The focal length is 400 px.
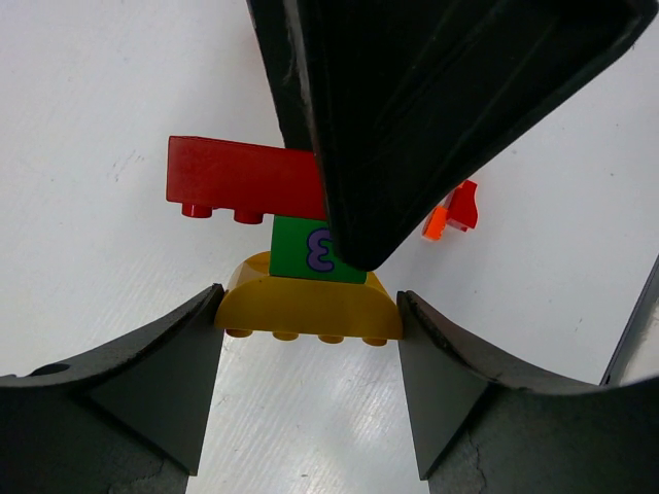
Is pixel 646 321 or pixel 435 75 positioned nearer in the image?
pixel 435 75

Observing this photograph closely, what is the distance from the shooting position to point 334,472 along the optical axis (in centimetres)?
28.2

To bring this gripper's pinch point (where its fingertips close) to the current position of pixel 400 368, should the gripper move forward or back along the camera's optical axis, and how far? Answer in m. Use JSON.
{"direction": "forward", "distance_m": 0.141}

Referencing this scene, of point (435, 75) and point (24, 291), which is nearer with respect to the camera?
point (435, 75)

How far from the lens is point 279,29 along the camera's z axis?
0.480 ft

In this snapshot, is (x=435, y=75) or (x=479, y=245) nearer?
(x=435, y=75)

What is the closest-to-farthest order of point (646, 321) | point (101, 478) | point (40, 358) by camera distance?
point (101, 478) → point (40, 358) → point (646, 321)

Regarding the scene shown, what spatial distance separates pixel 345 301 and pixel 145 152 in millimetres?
230

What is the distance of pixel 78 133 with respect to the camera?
292 millimetres

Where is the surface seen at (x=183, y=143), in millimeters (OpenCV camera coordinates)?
(-42, -31, 115)

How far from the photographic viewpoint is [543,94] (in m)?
0.077

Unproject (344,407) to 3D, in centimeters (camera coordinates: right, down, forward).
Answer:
(1.2, 11.2, 28.6)

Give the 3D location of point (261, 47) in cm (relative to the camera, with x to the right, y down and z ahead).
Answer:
(-2.5, -7.5, 14.9)

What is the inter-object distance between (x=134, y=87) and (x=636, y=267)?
404mm

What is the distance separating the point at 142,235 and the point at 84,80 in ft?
0.407

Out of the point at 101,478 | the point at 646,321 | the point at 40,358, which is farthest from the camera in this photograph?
the point at 646,321

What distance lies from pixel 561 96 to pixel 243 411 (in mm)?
271

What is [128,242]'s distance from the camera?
0.287m

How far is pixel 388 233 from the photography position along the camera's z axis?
101 mm

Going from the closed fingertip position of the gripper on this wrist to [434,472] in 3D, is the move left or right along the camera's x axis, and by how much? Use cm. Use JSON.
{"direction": "right", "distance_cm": 3.2}

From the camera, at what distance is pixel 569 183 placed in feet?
1.012

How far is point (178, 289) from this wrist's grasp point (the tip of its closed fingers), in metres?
0.171

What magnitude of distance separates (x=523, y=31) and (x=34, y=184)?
0.327 meters

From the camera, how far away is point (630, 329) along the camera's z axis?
30.3 cm

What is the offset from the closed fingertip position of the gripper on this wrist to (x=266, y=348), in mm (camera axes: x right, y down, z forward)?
(-38, 53, 137)

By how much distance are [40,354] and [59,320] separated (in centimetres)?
2.6

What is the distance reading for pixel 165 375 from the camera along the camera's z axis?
3.62 inches
